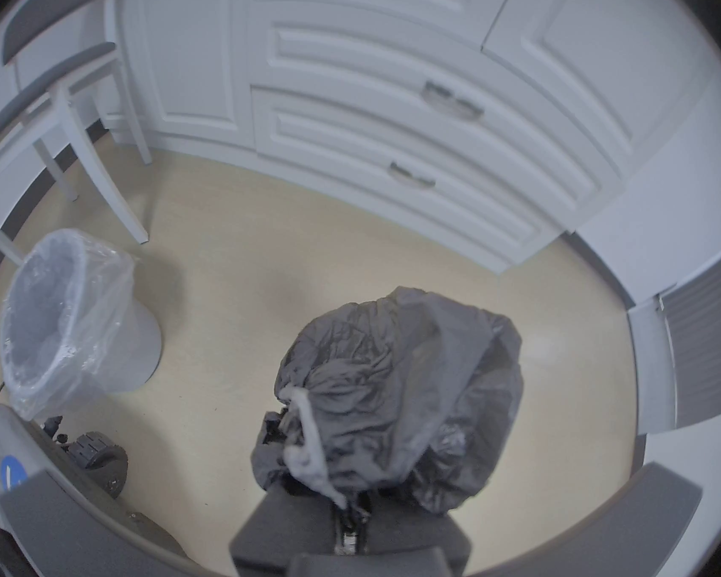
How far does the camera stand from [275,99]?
0.361m

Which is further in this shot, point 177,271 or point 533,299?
point 533,299

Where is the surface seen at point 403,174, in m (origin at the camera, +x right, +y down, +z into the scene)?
(0.099, -0.257, 0.466)

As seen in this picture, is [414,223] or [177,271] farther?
[414,223]

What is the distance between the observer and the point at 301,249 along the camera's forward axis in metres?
0.499

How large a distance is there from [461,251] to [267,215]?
1.802 ft

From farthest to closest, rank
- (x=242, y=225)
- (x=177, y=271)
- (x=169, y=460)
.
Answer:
(x=242, y=225) > (x=177, y=271) > (x=169, y=460)

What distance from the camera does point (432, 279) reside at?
0.564m

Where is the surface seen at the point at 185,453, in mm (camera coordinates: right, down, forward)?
(-309, 294, 258)

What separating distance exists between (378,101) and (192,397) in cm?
63.7

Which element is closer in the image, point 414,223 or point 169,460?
point 169,460

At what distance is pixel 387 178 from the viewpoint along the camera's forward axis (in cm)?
48.7

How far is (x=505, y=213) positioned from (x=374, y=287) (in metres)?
0.359

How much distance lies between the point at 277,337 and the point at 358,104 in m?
0.471

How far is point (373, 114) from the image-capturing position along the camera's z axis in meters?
0.361

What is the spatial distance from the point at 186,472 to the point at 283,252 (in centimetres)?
49.5

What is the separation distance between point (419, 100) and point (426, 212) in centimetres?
27.2

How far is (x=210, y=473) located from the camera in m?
0.258

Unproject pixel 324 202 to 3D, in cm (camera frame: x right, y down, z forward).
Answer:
(-9.5, -23.5, 57.7)

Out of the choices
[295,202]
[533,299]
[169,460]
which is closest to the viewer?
[169,460]

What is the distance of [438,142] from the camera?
36.9 centimetres

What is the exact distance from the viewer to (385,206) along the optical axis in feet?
1.872

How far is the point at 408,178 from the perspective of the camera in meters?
0.470
